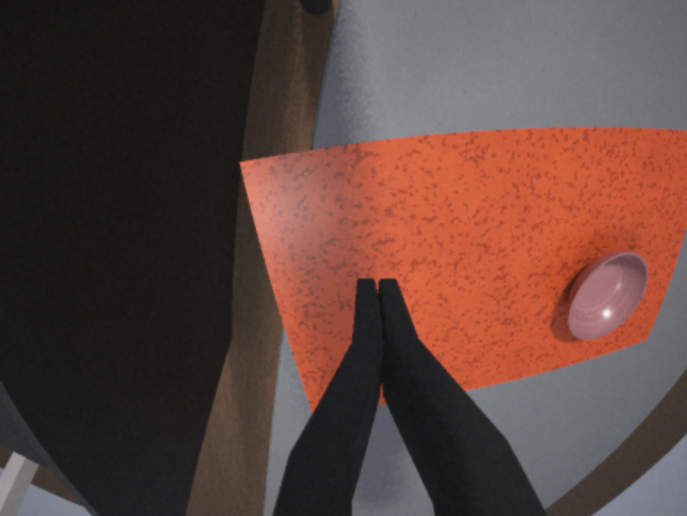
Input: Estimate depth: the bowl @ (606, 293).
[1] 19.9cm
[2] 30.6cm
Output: 2
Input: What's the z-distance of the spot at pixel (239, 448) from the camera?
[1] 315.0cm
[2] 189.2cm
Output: 2
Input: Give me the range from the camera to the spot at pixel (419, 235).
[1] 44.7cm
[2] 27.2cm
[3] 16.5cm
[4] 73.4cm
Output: 2
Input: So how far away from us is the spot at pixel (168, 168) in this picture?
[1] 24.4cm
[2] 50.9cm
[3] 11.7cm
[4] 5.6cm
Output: 2
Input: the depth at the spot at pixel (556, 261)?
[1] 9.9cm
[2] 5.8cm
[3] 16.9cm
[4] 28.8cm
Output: 4
